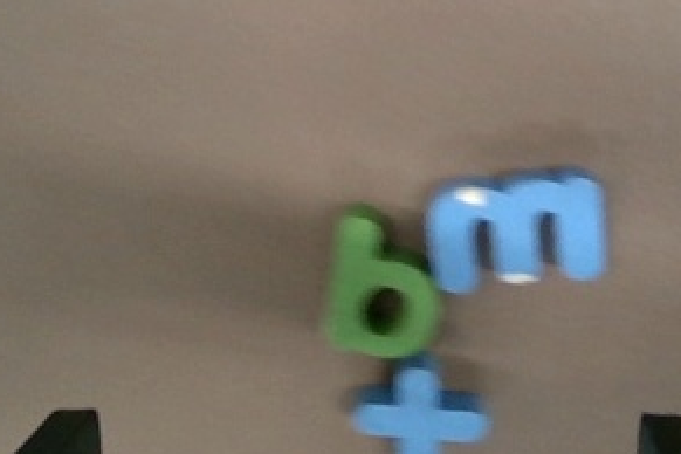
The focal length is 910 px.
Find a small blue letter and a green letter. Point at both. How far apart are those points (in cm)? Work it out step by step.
Small blue letter: pixel (516, 204), depth ≈ 19.2 cm
Green letter: pixel (384, 300), depth ≈ 20.5 cm
Offset in the image plane ≈ 3.6 cm
Depth offset = 20.5 - 19.2 = 1.3 cm
Straight-line distance = √(offset in the image plane² + depth offset²) = √(3.6² + 1.3²) = 3.8 cm
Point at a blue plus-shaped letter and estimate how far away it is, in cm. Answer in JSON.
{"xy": [415, 415], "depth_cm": 20.6}
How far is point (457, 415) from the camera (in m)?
0.206
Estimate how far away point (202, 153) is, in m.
0.195
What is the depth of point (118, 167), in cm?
19.6
